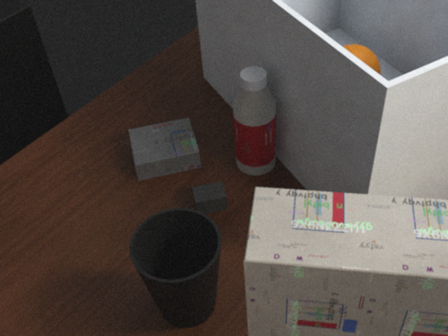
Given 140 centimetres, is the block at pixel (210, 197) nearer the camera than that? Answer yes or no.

Yes.

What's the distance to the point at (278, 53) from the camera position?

60.9 centimetres.

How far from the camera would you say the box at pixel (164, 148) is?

70.6 centimetres.

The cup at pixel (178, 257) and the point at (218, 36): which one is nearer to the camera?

The cup at pixel (178, 257).

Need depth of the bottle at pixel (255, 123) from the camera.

64.2 centimetres.

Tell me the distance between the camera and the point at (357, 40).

89.5 centimetres.

